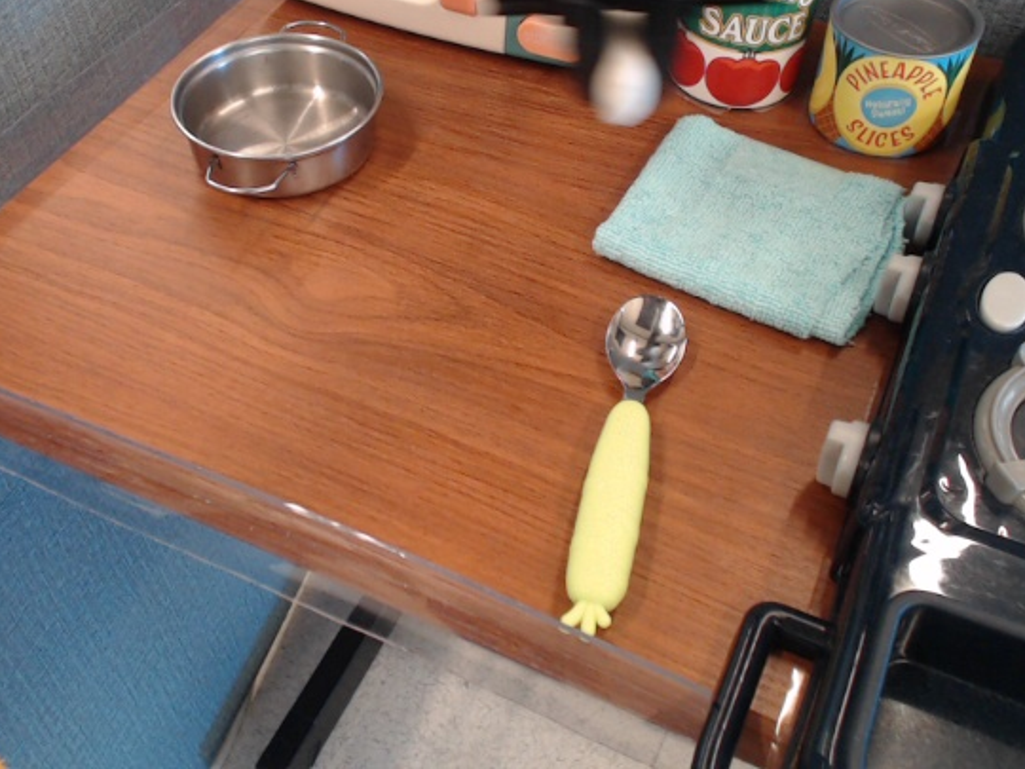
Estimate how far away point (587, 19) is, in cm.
41.2
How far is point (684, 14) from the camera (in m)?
0.408
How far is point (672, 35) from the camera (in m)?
0.415
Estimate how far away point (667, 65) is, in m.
0.427
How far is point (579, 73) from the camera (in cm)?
43.2
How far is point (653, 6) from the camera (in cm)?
41.7
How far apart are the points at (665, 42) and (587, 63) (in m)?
0.030
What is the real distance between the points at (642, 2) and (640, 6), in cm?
0.2
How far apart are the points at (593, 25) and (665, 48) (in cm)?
2.8
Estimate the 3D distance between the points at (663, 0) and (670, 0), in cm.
0.6
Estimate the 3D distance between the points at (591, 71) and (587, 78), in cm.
0.4
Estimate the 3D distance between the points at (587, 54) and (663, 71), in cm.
3.0
